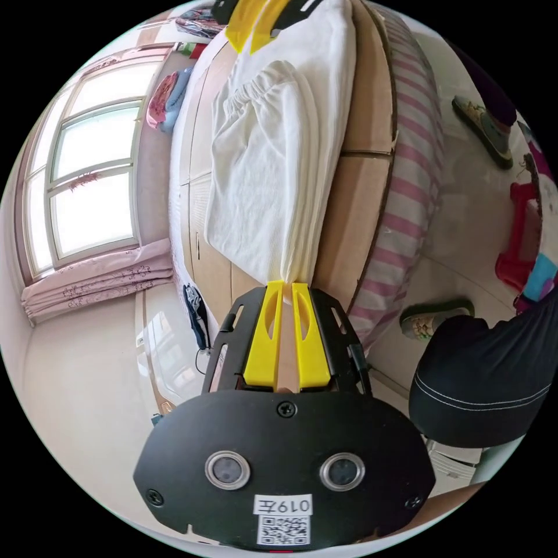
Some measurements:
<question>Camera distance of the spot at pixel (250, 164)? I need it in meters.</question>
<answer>Depth: 0.233 m.</answer>
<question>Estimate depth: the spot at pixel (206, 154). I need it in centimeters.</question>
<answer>I'd say 42.9 cm.</answer>
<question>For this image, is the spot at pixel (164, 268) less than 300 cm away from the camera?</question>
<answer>yes</answer>
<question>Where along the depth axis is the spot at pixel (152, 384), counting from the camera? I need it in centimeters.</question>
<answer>Maybe 97.1 cm.</answer>
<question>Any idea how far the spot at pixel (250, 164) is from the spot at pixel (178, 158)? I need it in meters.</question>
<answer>Approximately 1.470 m.</answer>
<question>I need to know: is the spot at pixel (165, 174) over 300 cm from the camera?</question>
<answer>no</answer>
